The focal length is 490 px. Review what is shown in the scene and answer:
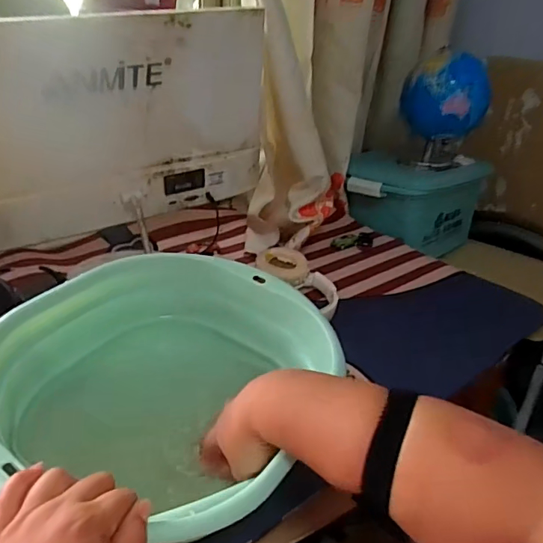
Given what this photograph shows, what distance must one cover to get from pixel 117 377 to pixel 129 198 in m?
0.333

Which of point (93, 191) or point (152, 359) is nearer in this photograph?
point (152, 359)

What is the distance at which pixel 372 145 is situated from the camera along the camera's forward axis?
1.404 metres

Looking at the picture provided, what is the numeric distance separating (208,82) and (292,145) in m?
0.185

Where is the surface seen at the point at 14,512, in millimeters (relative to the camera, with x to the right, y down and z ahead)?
(-175, 164, 335)

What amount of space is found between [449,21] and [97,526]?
1292 millimetres

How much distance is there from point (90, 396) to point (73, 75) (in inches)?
18.13

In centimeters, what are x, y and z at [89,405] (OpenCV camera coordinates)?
(-20.7, 15.3, 56.2)

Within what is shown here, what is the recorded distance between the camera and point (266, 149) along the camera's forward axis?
1004 mm

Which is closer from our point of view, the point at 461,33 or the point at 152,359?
the point at 152,359

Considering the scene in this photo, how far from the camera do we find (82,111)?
742 millimetres

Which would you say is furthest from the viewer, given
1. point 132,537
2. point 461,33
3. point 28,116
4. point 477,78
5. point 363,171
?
point 461,33

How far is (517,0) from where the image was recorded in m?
1.255

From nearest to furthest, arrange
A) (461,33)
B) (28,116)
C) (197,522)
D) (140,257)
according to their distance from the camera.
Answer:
(197,522) → (140,257) → (28,116) → (461,33)

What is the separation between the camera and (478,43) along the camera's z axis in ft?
4.427

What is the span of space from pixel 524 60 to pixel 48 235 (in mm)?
1212

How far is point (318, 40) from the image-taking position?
1013mm

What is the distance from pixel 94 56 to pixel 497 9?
108.8 cm

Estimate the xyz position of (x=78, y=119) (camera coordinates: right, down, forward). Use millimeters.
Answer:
(-291, -230, 744)

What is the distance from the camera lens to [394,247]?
3.278ft

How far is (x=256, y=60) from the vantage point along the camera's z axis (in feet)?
2.711

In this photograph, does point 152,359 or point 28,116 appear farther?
point 28,116

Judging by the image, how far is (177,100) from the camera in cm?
80.1
